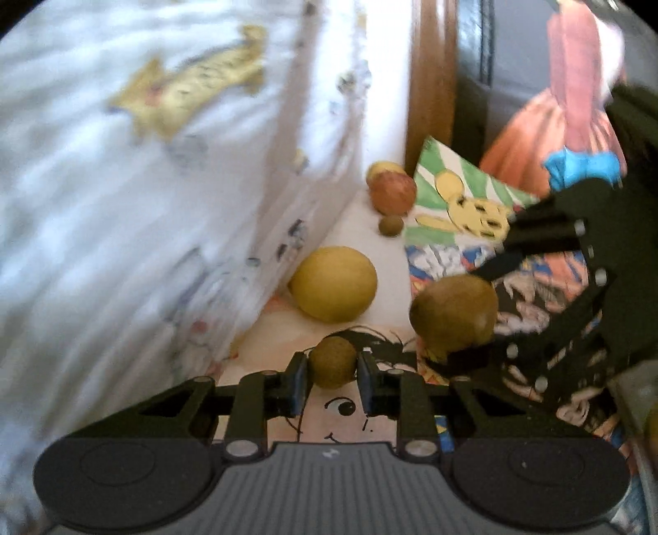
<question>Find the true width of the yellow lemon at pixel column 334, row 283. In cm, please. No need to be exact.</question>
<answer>~6 cm</answer>
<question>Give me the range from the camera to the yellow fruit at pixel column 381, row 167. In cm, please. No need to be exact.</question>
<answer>~42 cm</answer>
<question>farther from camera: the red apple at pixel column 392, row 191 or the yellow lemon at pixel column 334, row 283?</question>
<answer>The red apple</answer>
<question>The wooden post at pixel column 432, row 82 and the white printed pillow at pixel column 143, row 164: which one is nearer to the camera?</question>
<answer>The white printed pillow</answer>
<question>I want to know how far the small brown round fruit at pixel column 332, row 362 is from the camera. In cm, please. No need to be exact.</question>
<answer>~15 cm</answer>
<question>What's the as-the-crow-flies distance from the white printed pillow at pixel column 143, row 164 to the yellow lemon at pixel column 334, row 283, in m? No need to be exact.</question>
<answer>~0.15 m</answer>
